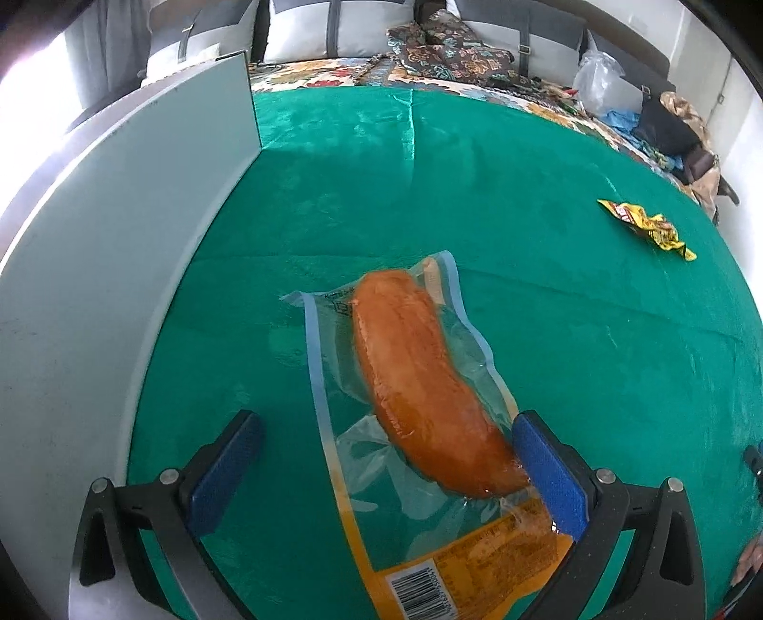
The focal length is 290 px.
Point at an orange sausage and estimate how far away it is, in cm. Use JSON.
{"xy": [430, 414], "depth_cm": 9.6}
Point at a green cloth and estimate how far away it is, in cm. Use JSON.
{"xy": [634, 347], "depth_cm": 13.4}
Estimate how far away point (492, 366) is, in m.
0.125
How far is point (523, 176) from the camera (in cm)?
20.4
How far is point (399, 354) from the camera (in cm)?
10.6
